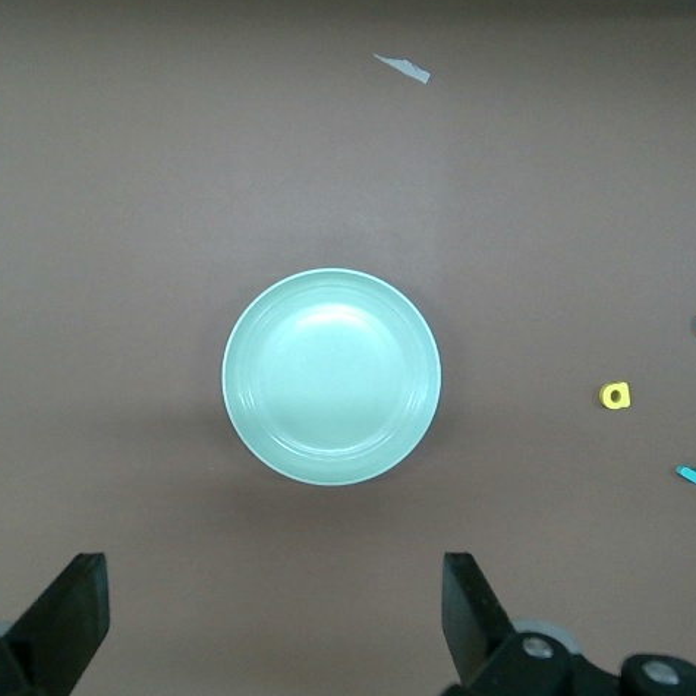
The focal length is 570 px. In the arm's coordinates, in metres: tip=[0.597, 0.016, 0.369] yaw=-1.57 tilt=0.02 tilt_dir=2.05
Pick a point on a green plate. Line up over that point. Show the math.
Green plate: pixel (331, 365)
Going straight down, the gripper lands at: (310, 377)
Error right in the image ≈ 0.020 m
Error up in the image ≈ 0.011 m
Image right, in the arm's axes = (cos(yaw), sin(yaw)) = (cos(-1.57), sin(-1.57)) = (0.001, -1.000)
Image up, in the arm's axes = (-sin(yaw), cos(yaw)) = (1.000, 0.001)
Move = error right × image right + error up × image up = 0.020 × (0.001, -1.000) + 0.011 × (1.000, 0.001) = (0.011, -0.020) m
Goal = tip + move = (0.597, 0.016) + (0.011, -0.020) = (0.608, -0.004) m
Distance to move = √(0.011² + (-0.020)²) = 0.023 m
Already lined up (within 0.02 m)? 0.023 ≥ 0.02, so no
